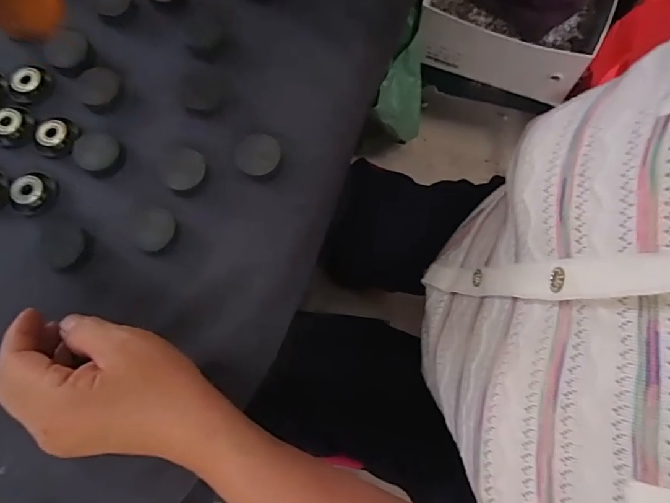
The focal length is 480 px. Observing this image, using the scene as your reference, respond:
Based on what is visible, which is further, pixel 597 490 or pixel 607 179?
pixel 607 179

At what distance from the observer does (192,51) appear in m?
0.375

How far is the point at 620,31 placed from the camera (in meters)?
0.771

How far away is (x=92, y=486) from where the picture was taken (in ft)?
0.940

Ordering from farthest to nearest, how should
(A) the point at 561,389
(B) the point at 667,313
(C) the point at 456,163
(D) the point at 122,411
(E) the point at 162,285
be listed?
1. (C) the point at 456,163
2. (E) the point at 162,285
3. (D) the point at 122,411
4. (A) the point at 561,389
5. (B) the point at 667,313

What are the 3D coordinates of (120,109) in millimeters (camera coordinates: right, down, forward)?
(-163, -108, 367)

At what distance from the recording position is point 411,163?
0.925m

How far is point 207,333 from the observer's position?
31.7cm

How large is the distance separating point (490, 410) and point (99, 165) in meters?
0.303

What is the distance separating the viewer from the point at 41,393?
24.1 cm

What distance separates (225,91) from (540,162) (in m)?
0.238

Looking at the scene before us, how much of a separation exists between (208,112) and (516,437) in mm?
297

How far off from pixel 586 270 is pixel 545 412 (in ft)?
0.216

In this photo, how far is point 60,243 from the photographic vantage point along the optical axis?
337mm

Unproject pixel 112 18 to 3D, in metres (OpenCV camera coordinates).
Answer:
(-0.178, -0.187, 0.385)

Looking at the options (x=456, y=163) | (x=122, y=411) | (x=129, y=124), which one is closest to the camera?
(x=122, y=411)

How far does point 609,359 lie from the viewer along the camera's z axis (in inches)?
7.45

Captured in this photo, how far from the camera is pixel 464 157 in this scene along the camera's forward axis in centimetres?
92.5

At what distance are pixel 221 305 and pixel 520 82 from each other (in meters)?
0.688

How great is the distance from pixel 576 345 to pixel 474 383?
0.263 feet

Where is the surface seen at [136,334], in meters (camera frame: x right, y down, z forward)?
(-0.108, 0.045, 0.263)

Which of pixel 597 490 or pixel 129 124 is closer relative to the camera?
pixel 597 490

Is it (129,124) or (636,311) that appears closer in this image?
(636,311)
